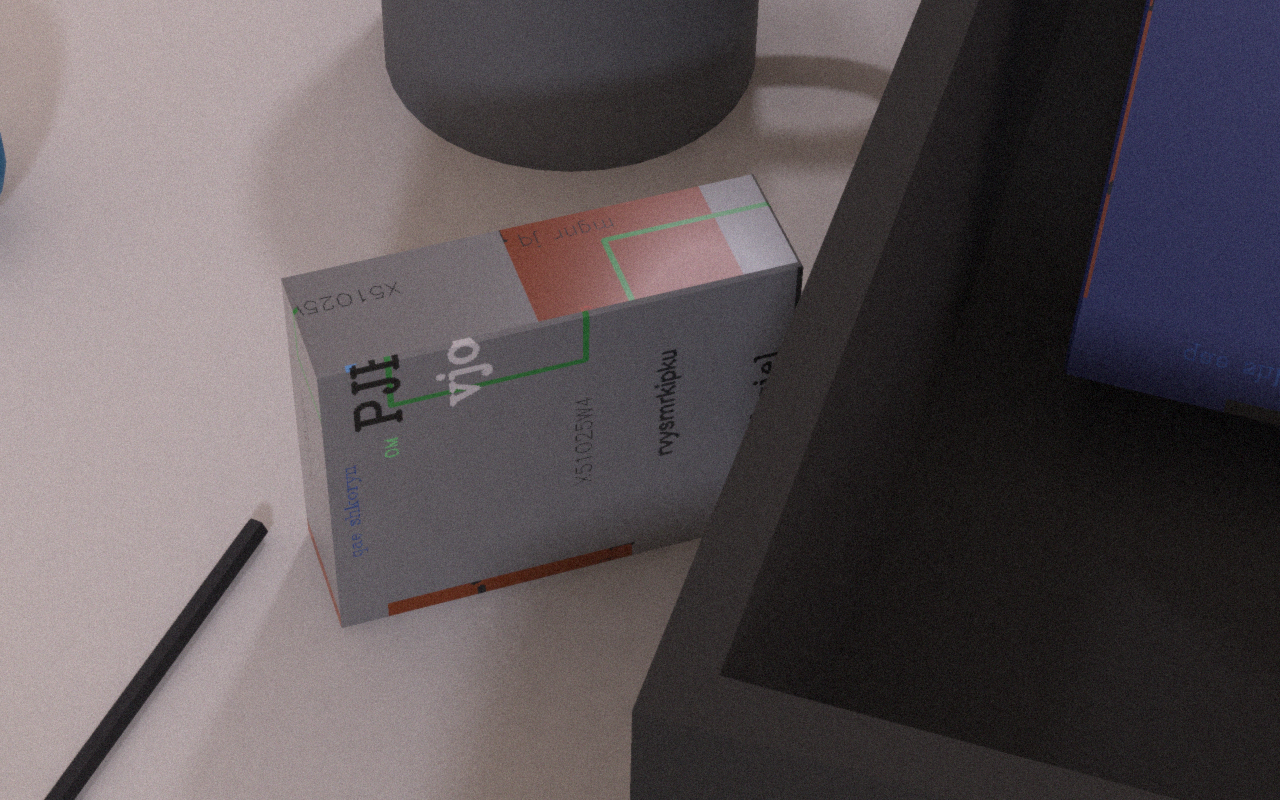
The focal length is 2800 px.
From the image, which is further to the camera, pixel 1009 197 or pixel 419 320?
pixel 1009 197

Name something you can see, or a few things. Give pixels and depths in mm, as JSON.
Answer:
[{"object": "box", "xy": [532, 393], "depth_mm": 518}]

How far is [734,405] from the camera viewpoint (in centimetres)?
54.0

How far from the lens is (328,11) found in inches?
26.71

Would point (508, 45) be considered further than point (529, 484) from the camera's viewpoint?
Yes

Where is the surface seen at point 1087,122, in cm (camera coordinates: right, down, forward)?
(10.4, -6.4, 65.1)

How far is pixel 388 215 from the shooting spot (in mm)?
630

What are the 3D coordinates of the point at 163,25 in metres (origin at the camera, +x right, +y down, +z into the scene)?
(-0.115, -0.090, 0.674)

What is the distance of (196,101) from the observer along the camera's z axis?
655 mm

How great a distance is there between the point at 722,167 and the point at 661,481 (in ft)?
0.385

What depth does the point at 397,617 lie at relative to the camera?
552 mm

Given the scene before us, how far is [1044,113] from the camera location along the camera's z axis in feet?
2.142

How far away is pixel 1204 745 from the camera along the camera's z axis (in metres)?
0.531

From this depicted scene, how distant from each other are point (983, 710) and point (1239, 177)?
0.113 meters

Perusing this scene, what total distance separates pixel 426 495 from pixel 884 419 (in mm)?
88

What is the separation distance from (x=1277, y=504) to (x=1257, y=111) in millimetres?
87

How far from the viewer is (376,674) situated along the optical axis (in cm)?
54.3

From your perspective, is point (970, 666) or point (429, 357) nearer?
point (429, 357)
